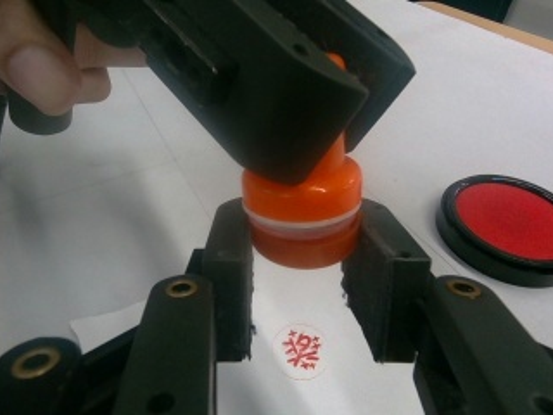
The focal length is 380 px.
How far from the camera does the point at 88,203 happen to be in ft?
0.692

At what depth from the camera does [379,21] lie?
0.437 metres

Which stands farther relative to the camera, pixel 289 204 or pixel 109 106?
pixel 109 106

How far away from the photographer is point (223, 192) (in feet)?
0.724

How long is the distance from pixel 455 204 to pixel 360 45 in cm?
15.0

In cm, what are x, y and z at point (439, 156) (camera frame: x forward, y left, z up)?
(25.1, -10.8, 3.4)

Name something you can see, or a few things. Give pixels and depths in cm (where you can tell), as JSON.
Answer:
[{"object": "paper", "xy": [114, 325]}, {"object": "red imprint", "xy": [301, 351], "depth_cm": 15.2}]

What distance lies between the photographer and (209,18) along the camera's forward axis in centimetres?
6.1

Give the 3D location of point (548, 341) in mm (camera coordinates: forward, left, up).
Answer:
(158, -113, -55)

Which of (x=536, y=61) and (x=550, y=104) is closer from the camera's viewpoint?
(x=550, y=104)

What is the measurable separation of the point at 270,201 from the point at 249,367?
0.099 m

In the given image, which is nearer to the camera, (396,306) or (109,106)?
(396,306)

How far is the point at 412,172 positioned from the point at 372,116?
0.174m

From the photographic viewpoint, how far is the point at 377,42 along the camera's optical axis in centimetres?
7.3

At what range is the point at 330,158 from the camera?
75mm

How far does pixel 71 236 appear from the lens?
0.633ft

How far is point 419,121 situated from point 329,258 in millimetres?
237

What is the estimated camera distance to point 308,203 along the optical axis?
73mm
